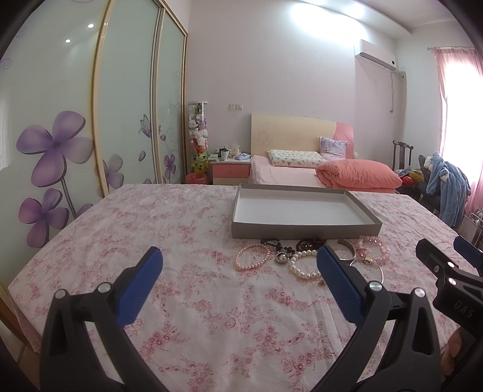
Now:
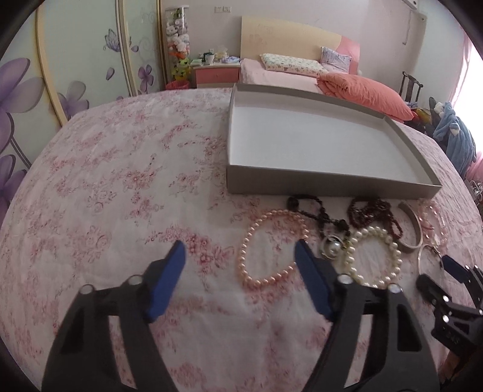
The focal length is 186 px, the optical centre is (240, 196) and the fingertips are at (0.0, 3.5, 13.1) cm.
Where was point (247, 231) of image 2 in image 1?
[240, 251]
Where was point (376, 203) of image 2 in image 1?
[315, 239]
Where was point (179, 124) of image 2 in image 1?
[207, 206]
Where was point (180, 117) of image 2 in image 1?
[207, 202]
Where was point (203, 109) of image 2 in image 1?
[221, 199]
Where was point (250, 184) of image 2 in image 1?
[243, 232]
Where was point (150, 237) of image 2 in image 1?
[193, 251]
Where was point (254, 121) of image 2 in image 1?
[250, 207]
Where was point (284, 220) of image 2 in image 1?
[258, 248]
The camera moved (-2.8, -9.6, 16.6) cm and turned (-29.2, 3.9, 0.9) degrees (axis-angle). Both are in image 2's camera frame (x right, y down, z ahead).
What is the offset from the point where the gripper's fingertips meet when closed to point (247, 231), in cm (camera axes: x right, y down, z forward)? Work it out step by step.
Same point in image 1: (240, 251)
Lens distortion: small
Corrected for the turn = (240, 251) rotated by (29.2, -3.9, -0.9) degrees = (227, 154)
Shift in y = 154 - 231 = -77 px
Pixels from centre = 154 - 196 = -42 px
Depth = (focal length * move down - pixels from centre * move ahead) / shift = (186 * (-9.6) - (-42) * 16.6) / (-77) = (-1785.6 - (-697.2)) / (-77) = -1088.4 / (-77) = 14.1 cm
Right of the camera = (x - centre x) * depth / focal length = (247 - 240) * 14.1 / 186 = 0.5 cm
Down from the camera = (y - centre y) * depth / focal length = (231 - 196) * 14.1 / 186 = 2.7 cm
From the fingertips = (right, down, depth) - fingertips = (0.5, 2.7, 14.1) - (0.0, 3.5, 13.1) = (0.5, -0.8, 1.0) cm
If I closed now, would that point be between the fingertips? maybe
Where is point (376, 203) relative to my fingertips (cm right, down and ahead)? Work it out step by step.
Same point in image 1: (315, 239)
Lens distortion: too large to triangulate
Depth ~ 16.1 cm
Right of the camera ~ 14.7 cm
Down from the camera ~ 0.8 cm
From the fingertips = (right, down, depth) - fingertips = (14.7, 0.8, 16.1) - (0.0, 3.5, 13.1) = (14.7, -2.7, 3.0) cm
If I closed now, would that point be between the fingertips? no
